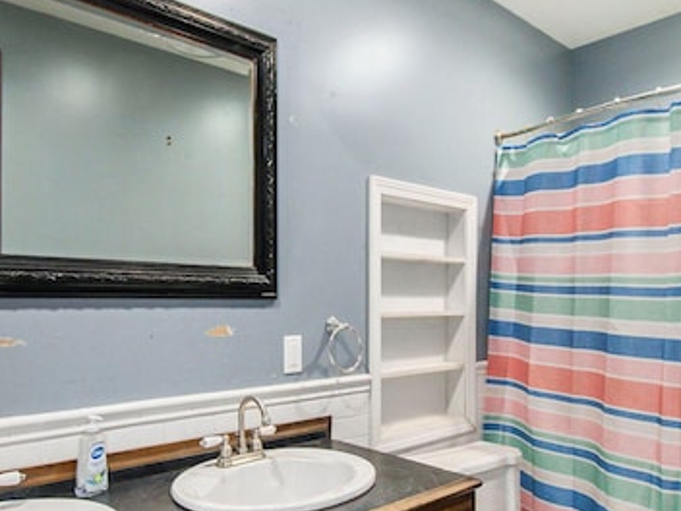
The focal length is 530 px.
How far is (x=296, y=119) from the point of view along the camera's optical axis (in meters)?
1.78

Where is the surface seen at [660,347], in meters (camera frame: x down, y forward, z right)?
(0.32, 1.87, 1.09)

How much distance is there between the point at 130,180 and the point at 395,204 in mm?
1100

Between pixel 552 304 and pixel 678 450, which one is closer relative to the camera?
pixel 678 450

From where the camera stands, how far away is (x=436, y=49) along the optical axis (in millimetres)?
2344

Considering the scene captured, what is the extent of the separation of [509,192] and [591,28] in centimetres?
114

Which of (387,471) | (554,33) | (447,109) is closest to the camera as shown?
(387,471)

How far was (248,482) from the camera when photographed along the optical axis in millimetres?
1347

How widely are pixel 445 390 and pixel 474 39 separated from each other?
157 cm

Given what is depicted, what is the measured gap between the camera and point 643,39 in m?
2.94

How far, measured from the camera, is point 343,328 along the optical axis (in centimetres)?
182

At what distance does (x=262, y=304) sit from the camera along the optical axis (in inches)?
64.0

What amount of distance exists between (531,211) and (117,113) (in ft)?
5.52

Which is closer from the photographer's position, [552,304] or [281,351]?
[281,351]

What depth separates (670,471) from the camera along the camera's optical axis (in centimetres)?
179

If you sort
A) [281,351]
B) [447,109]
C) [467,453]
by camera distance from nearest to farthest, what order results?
[281,351], [467,453], [447,109]

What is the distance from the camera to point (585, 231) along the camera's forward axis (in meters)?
2.14

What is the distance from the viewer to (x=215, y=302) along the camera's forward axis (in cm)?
152

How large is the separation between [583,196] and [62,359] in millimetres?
1914

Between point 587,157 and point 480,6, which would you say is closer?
point 587,157

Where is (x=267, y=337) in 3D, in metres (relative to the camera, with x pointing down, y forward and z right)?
(0.26, 1.63, -0.23)

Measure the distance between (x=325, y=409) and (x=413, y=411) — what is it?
2.03 feet

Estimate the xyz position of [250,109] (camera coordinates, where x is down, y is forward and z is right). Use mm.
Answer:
(-432, 1656, -278)
